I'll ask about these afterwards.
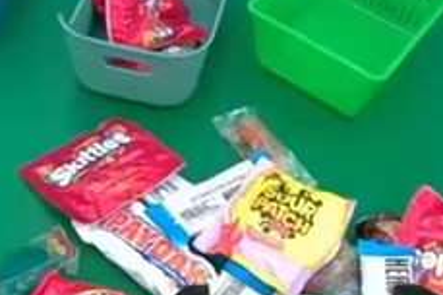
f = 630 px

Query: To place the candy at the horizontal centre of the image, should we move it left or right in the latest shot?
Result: right
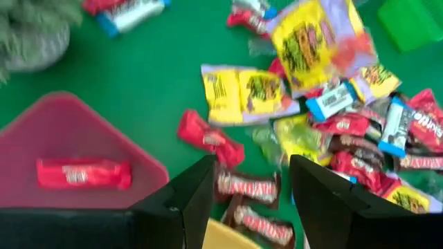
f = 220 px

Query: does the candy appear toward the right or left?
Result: left
